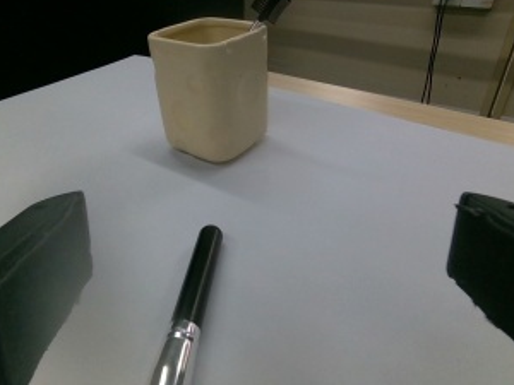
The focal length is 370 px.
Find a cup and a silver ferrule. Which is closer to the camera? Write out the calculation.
Cup: at (208, 52), depth ≈ 27.4 cm
Silver ferrule: at (175, 365), depth ≈ 17.2 cm
Comparison: 17.2 < 27.4
Closer to the camera: silver ferrule
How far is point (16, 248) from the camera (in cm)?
6.4
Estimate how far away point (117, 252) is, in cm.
25.4
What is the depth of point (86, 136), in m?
0.404
